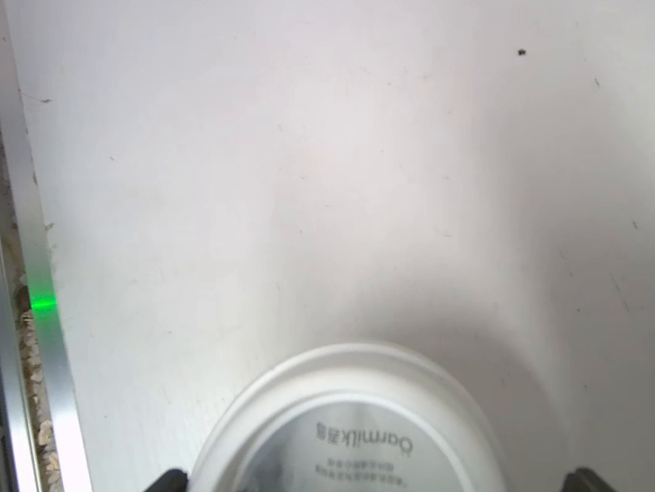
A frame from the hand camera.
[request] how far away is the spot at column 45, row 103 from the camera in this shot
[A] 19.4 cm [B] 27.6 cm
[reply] [A] 19.4 cm
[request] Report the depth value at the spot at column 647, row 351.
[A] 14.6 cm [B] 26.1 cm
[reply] [A] 14.6 cm
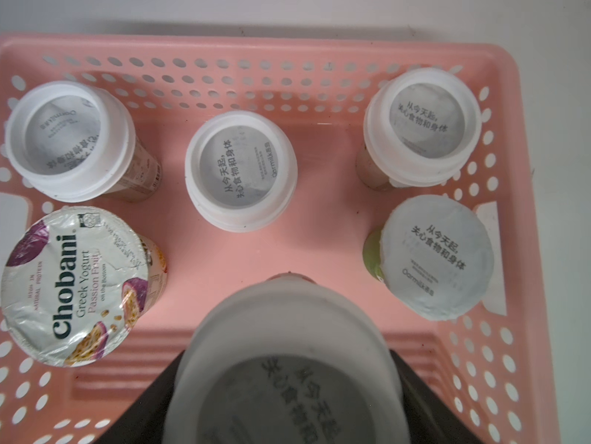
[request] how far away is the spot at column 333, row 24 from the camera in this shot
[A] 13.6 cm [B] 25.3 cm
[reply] [B] 25.3 cm
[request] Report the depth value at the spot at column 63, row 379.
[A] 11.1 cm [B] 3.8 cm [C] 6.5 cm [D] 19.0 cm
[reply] [D] 19.0 cm
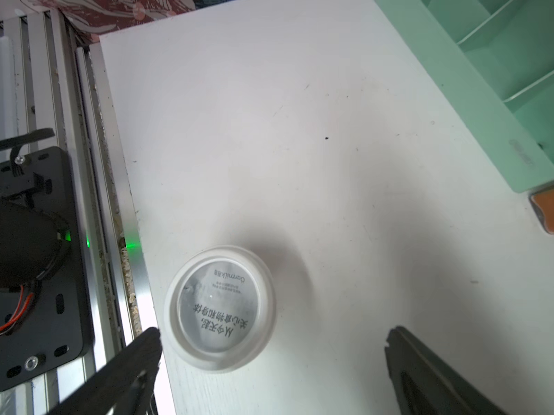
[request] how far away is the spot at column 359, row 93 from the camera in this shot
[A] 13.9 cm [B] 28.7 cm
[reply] [B] 28.7 cm
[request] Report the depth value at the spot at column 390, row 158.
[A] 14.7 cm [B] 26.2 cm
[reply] [B] 26.2 cm
